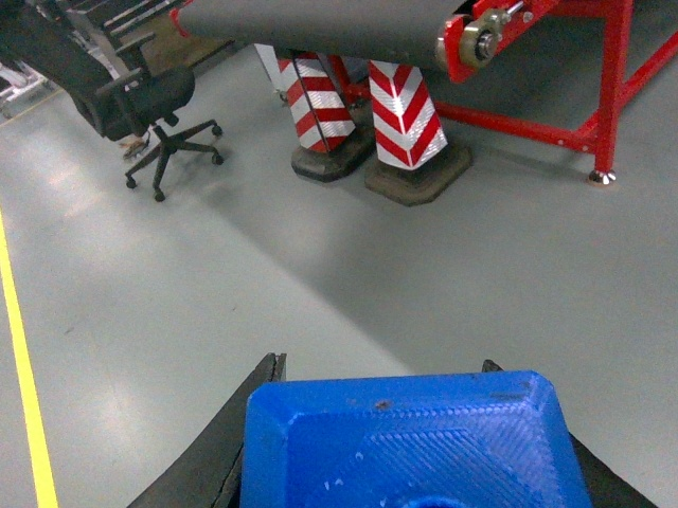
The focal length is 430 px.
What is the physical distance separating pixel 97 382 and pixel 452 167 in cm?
156.3

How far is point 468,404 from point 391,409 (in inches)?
0.45

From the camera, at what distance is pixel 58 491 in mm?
1304

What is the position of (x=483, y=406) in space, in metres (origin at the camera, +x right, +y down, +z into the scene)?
(0.020, 0.021, 0.062)

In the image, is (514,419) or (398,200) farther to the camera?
(398,200)

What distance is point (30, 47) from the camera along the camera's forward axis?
1841mm

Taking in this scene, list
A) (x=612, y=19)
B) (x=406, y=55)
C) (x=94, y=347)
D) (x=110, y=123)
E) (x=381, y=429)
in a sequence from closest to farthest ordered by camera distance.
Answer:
(x=381, y=429), (x=406, y=55), (x=612, y=19), (x=94, y=347), (x=110, y=123)

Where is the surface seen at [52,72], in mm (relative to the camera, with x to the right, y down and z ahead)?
(-1319, -856, 1885)

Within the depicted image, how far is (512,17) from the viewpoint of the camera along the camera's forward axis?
75.5cm

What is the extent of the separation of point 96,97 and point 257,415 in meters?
2.341

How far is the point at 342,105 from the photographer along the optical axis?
72.51 inches

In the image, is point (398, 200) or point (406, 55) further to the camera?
point (398, 200)

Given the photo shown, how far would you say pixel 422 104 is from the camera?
1507 mm

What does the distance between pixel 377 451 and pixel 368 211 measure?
1.656 metres

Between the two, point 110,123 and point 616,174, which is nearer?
point 616,174

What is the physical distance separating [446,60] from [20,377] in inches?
78.20

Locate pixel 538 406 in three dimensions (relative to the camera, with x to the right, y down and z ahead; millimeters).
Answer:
(28, 21, 62)

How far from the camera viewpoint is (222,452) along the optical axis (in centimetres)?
6.7

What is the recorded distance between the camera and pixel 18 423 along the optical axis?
1555mm

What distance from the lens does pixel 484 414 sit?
0.061 meters

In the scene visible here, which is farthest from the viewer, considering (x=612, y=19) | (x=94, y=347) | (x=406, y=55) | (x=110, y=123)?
(x=110, y=123)

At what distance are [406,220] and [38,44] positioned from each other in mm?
1794

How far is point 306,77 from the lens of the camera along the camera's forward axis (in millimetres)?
1691
